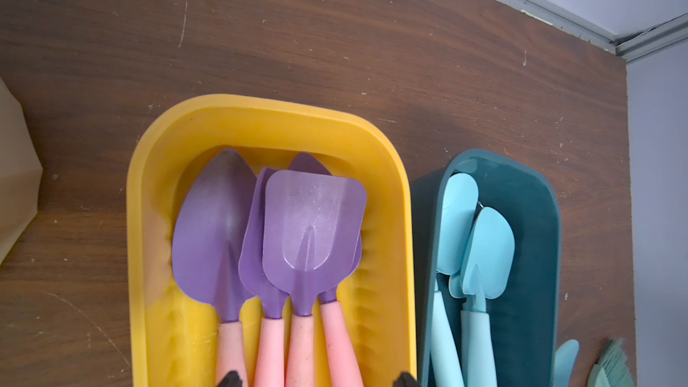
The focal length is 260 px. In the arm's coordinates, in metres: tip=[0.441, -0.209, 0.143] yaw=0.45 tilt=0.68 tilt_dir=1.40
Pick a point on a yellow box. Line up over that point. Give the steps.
Yellow box: at (265, 112)
Where the gripper would land: (251, 301)
Offset right in the picture ≈ -0.006 m (measured parallel to the ground, though from here the point appears right of the landing spot)
Offset up in the picture ≈ 0.109 m
Picture right, in the arm's axes = (cos(yaw), sin(yaw)) = (cos(0.45), sin(0.45)) = (0.900, 0.435)
Picture up, in the arm's axes = (-sin(yaw), cos(yaw)) = (-0.435, 0.900)
Move = offset right · picture right + offset up · picture up = -0.006 · (0.900, 0.435) + 0.109 · (-0.435, 0.900) = (-0.053, 0.095) m
Target = tip + move = (0.441, -0.209) + (-0.053, 0.095) = (0.388, -0.114) m
Length of the move = √((-0.053)² + 0.095²) = 0.109 m
Lined up before the move (within 0.02 m)? 0.109 ≥ 0.02, so no
